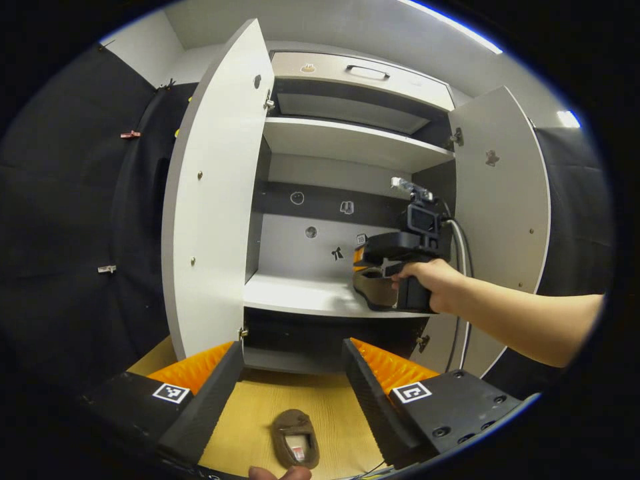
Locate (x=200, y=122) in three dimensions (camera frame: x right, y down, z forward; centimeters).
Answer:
(-10.6, -12.6, 14.6)

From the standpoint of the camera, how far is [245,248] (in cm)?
40.1

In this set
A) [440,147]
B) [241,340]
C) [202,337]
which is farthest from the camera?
[440,147]

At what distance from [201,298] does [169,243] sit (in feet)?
0.323

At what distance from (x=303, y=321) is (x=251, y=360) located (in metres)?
0.280

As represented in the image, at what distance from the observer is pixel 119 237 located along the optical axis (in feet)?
2.118

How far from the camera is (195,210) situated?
0.594ft

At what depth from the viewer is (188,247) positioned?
175 millimetres

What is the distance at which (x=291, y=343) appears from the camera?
1.778 feet

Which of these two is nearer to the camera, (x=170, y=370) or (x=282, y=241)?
(x=170, y=370)

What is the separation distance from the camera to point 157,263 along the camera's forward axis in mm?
776

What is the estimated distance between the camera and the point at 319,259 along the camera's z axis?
2.315 ft

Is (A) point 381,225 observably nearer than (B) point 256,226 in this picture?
No

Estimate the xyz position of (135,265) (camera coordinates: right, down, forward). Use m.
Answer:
(-0.840, 0.134, 0.703)

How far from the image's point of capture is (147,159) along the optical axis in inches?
27.11

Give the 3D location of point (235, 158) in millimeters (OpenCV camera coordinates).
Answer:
(-118, -136, 270)

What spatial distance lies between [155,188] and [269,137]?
666mm

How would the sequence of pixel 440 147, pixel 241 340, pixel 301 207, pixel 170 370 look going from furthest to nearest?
pixel 301 207, pixel 440 147, pixel 241 340, pixel 170 370

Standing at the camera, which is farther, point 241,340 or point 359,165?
point 359,165

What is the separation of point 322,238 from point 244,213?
1.207 feet

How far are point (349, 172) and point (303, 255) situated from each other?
35.5 centimetres

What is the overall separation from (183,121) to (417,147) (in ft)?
1.627

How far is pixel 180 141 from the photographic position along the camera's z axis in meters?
0.135
